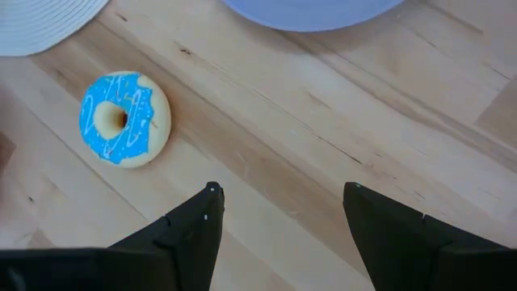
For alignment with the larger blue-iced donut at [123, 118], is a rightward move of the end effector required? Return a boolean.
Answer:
False
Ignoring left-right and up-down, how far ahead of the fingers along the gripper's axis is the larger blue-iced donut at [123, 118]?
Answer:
12.7 centimeters
